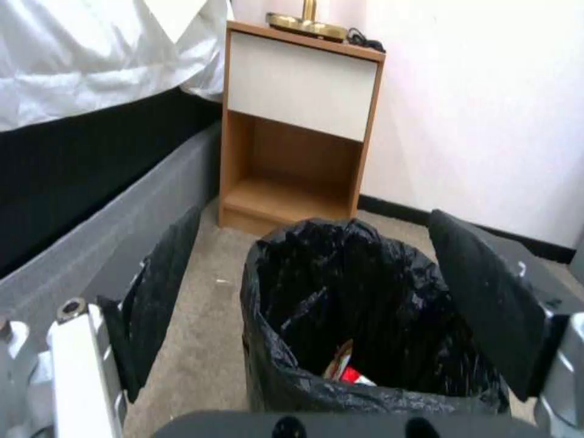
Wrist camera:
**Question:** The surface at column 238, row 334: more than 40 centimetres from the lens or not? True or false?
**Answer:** true

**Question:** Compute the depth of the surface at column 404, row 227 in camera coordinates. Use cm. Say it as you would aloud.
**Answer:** one hundred eleven centimetres

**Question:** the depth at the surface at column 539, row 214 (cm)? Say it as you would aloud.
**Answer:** one hundred six centimetres

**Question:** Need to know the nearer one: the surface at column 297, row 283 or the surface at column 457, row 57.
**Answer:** the surface at column 297, row 283

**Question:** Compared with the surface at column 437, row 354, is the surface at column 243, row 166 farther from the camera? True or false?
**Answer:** true

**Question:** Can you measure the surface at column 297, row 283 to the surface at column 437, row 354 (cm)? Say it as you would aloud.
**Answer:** nineteen centimetres

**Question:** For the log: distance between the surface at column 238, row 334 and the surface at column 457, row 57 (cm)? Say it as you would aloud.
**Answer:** ninety-three centimetres

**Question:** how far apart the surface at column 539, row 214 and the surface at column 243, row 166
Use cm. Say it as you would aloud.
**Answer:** one hundred seven centimetres

